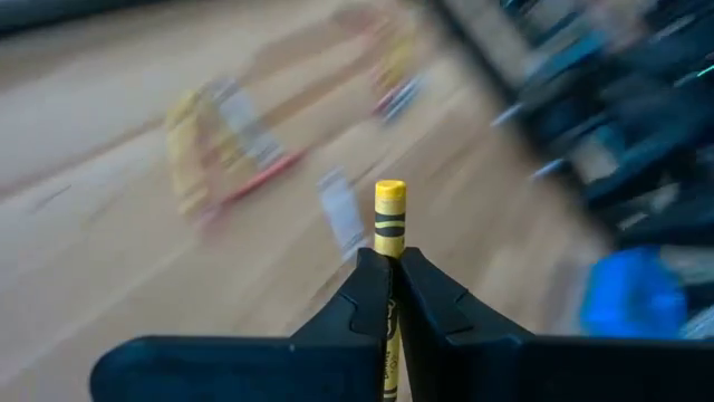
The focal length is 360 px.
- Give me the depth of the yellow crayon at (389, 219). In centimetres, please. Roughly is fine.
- 10 centimetres
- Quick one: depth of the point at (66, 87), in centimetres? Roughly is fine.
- 25 centimetres
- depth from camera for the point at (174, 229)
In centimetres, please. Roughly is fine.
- 26 centimetres
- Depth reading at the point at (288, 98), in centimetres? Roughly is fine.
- 35 centimetres
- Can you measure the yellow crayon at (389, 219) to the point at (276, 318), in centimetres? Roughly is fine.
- 21 centimetres
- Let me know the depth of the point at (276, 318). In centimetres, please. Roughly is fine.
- 27 centimetres
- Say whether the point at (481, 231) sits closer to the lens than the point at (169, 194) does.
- Nope
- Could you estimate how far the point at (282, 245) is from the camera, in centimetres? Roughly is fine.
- 30 centimetres
